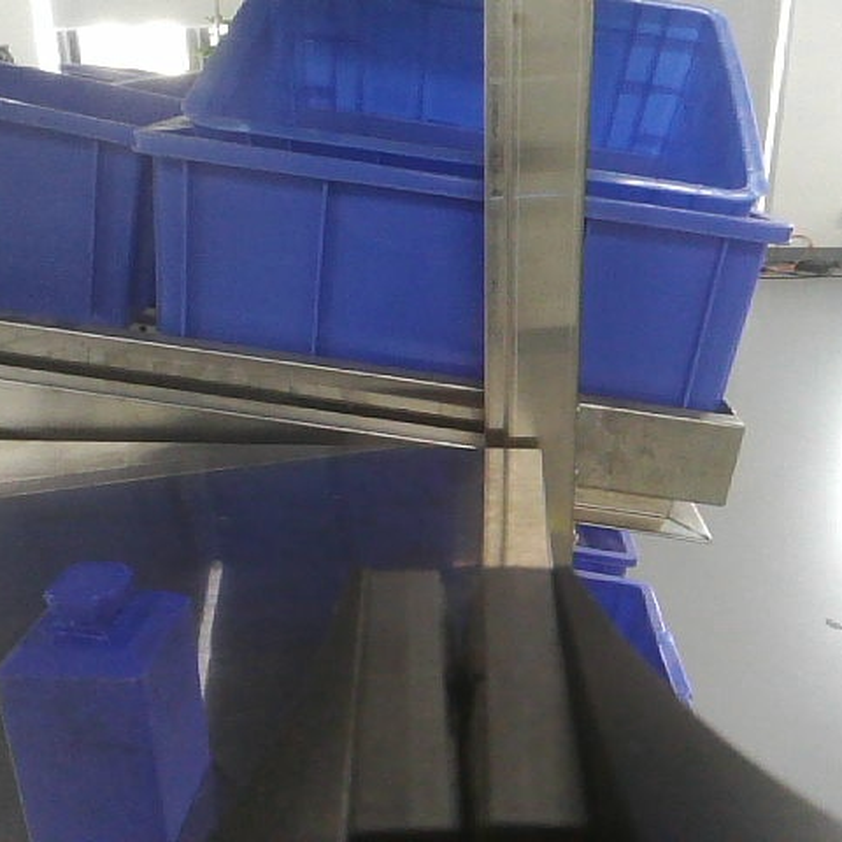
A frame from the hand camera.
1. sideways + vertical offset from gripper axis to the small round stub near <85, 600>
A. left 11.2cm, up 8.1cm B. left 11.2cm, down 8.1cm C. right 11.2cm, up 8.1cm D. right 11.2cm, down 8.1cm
B
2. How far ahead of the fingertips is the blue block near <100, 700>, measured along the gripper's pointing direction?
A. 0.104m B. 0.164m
A
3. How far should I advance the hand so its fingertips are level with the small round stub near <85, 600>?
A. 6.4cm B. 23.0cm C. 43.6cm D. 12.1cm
D
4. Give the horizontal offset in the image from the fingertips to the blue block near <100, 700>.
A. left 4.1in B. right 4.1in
A
